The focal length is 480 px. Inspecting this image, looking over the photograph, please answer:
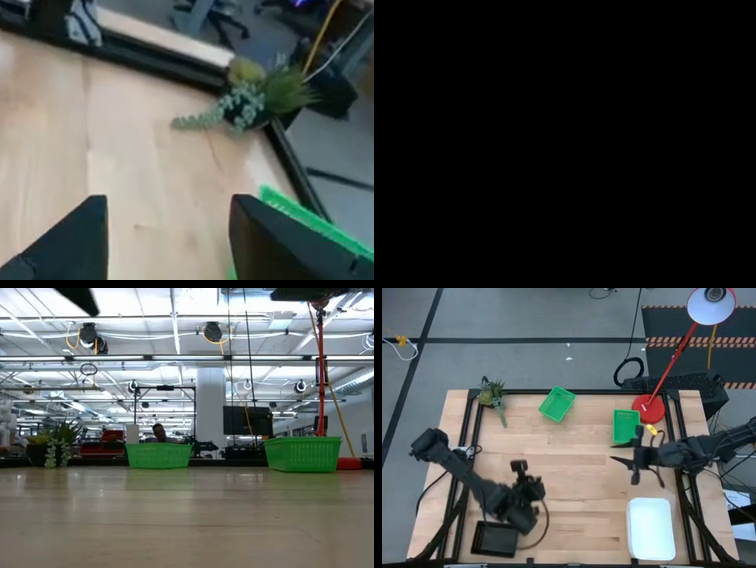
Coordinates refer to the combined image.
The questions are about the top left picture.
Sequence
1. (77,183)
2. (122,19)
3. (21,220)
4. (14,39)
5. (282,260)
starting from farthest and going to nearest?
(122,19) > (14,39) > (77,183) > (21,220) > (282,260)

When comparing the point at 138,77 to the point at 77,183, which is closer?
the point at 77,183

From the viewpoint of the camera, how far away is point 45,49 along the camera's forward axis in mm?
648

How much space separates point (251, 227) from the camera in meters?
0.09

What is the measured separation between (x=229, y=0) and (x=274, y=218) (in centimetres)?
380.5

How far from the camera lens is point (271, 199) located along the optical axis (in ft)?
1.77

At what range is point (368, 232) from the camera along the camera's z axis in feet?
7.64

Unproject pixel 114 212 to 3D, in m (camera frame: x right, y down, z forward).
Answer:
(-0.074, 0.073, 0.480)

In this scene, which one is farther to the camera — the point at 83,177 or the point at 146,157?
the point at 146,157

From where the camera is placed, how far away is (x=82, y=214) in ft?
0.30

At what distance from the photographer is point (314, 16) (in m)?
4.24

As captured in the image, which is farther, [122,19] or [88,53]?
[122,19]

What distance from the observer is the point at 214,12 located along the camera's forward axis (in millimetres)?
3358

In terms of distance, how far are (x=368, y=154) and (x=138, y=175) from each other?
105.51 inches

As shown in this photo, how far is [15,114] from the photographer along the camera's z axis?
0.52 meters

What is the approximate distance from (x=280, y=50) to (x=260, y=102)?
3.07 metres

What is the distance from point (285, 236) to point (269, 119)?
63.7 cm

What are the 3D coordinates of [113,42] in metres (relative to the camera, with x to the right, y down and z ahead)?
(-0.114, -0.150, 0.725)

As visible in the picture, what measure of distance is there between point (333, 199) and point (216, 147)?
1866mm

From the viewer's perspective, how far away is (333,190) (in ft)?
8.07

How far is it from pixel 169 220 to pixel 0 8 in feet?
1.28

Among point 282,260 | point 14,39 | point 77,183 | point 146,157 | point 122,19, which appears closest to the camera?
point 282,260

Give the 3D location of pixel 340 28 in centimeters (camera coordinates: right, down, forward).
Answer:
(107.2, -79.1, 354.6)
